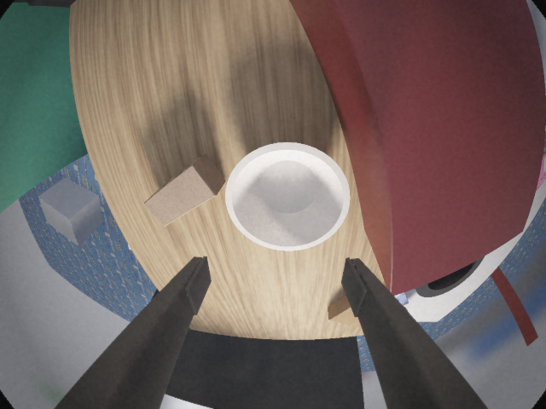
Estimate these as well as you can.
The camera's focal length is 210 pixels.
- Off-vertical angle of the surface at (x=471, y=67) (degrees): 90 deg
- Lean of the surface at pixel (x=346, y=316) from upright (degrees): 90 deg
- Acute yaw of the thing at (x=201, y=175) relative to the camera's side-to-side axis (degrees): 31 deg
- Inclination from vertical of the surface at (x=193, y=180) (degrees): 90 deg
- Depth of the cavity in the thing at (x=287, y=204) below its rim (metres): 0.026m
